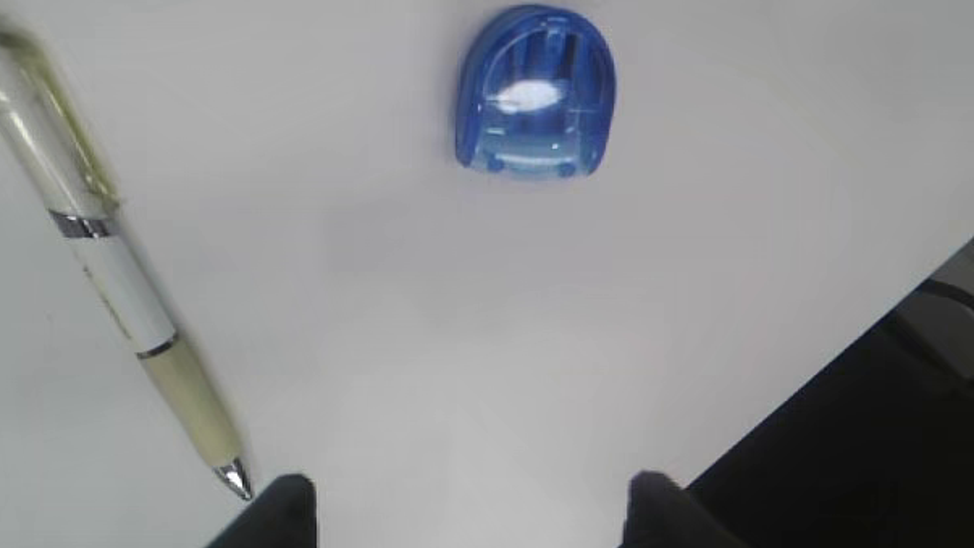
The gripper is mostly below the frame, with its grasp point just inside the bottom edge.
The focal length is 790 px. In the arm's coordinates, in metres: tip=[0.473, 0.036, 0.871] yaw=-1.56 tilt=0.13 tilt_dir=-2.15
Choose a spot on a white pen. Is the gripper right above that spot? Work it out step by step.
White pen: pixel (2, 62)
Where the gripper would land: (425, 273)
Gap right in the picture ≈ -0.091 m
Gap up in the picture ≈ 0.057 m
Picture right, in the arm's axes = (cos(yaw), sin(yaw)) = (cos(-1.56), sin(-1.56)) = (0.011, -1.000)
Picture up, in the arm's axes = (-sin(yaw), cos(yaw)) = (1.000, 0.011)
Move = gap right × picture right + gap up × picture up = -0.091 × (0.011, -1.000) + 0.057 × (1.000, 0.011) = (0.056, 0.092) m
Target = tip + move = (0.473, 0.036) + (0.056, 0.092) = (0.529, 0.128) m
Length of the move = √(0.056² + 0.092²) = 0.108 m
Lined up (within 0.02 m)? 0.108 ≥ 0.02, so no
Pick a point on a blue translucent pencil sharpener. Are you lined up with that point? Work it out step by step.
Blue translucent pencil sharpener: pixel (538, 78)
Where the gripper would land: (425, 273)
Gap right in the picture ≈ 0.026 m
Gap up in the picture ≈ 0.053 m
Picture right, in the arm's axes = (cos(yaw), sin(yaw)) = (cos(-1.56), sin(-1.56)) = (0.011, -1.000)
Picture up, in the arm's axes = (-sin(yaw), cos(yaw)) = (1.000, 0.011)
Move = gap right × picture right + gap up × picture up = 0.026 × (0.011, -1.000) + 0.053 × (1.000, 0.011) = (0.053, -0.025) m
Target = tip + move = (0.473, 0.036) + (0.053, -0.025) = (0.526, 0.011) m
Length of the move = √(0.053² + (-0.025)²) = 0.059 m
Lined up (within 0.02 m)? 0.059 ≥ 0.02, so no
